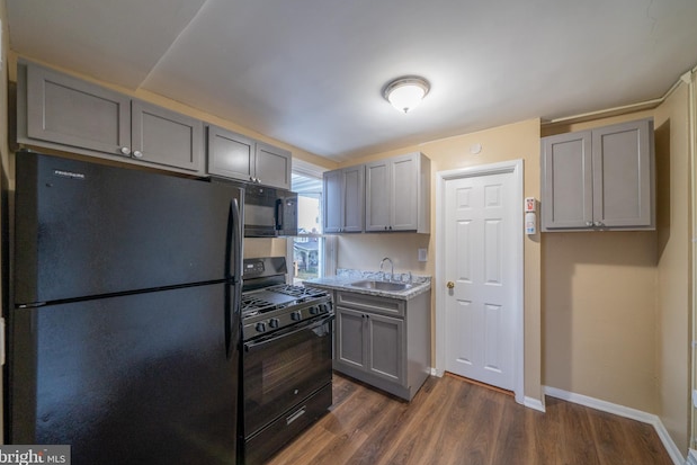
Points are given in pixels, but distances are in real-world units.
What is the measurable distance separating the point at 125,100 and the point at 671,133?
3566mm

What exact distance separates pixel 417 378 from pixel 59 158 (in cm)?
279

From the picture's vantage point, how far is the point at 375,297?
239 cm

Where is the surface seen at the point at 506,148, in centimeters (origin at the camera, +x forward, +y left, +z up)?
(233, -146, 78)

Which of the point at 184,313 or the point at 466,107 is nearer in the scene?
the point at 184,313

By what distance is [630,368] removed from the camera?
2.01 m

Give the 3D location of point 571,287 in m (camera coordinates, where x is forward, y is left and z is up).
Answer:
(2.21, -1.95, -0.48)

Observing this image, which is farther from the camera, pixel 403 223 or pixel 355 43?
pixel 403 223

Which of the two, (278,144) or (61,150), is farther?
(278,144)

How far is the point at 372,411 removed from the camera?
2.15 m

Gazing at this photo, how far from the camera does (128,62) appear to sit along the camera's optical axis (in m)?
1.49

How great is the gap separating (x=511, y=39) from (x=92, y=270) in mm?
2204

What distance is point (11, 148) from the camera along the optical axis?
4.26ft

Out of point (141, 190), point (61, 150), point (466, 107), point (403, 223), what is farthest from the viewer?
point (403, 223)

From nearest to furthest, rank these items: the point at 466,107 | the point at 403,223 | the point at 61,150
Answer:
the point at 61,150, the point at 466,107, the point at 403,223

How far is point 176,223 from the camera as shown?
49.4 inches

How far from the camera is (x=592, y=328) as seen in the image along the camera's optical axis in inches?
83.9

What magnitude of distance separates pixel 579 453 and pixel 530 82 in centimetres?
248

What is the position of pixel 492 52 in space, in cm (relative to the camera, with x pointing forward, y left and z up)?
(141, -81, 101)

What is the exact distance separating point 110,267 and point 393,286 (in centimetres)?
240

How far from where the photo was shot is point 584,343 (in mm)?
2157

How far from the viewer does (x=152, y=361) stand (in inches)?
45.9

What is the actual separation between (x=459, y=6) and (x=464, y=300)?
2371mm
